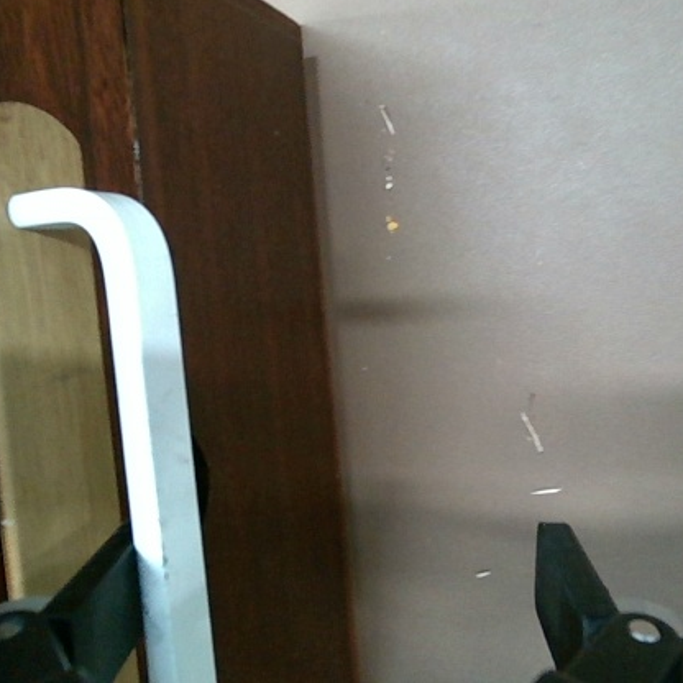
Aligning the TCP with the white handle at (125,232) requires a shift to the left.
